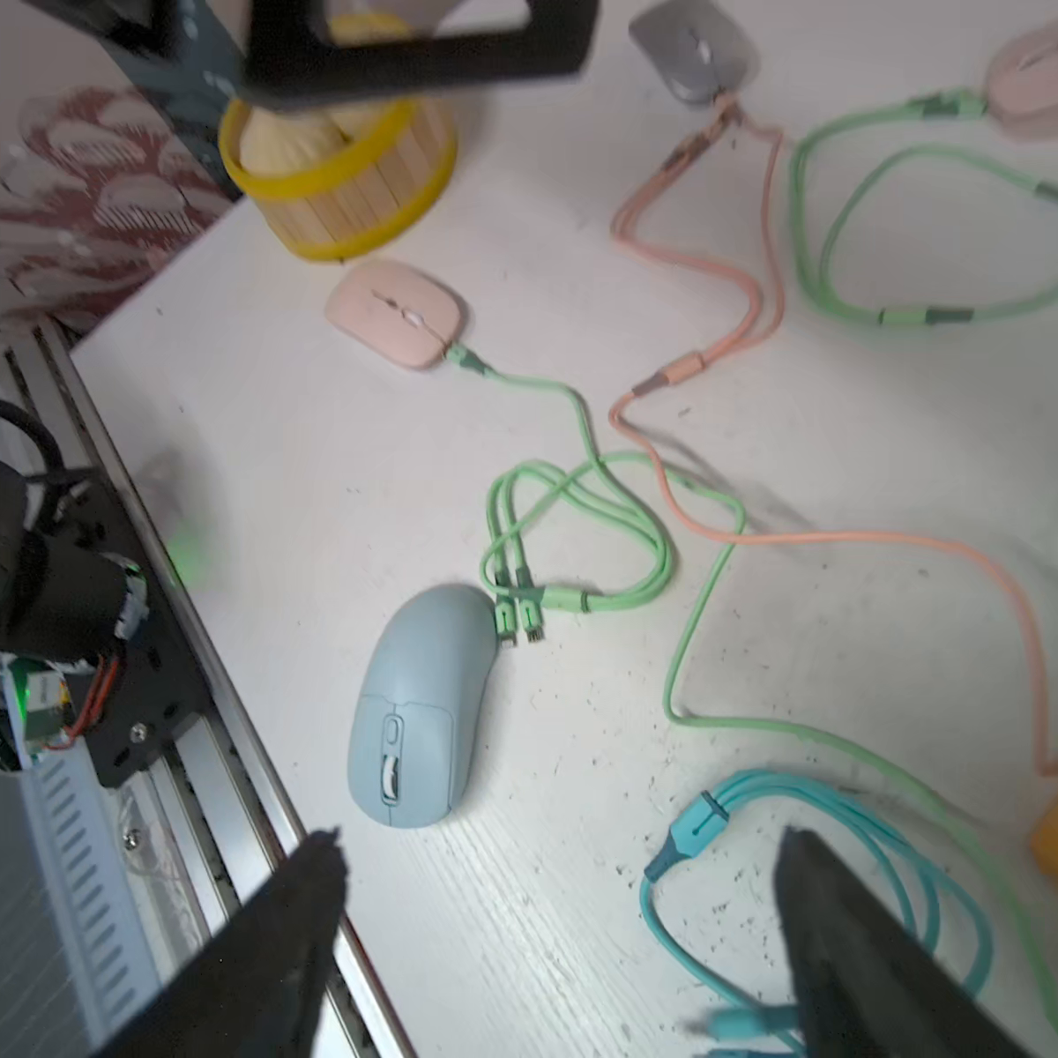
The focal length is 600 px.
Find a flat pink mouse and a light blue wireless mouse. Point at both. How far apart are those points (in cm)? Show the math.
Flat pink mouse: at (398, 313), depth ≈ 38.8 cm
Light blue wireless mouse: at (420, 710), depth ≈ 27.2 cm
Offset in the image plane ≈ 21.2 cm
Depth offset = 38.8 − 27.2 = 11.6 cm
Distance = √(offset in the image plane² + depth offset²) = √(21.2² + 11.6²) = 24.2 cm
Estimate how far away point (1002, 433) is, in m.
0.28
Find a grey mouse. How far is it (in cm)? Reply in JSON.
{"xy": [693, 44], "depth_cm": 40.8}
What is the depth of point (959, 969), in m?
0.22
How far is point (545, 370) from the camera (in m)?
0.37
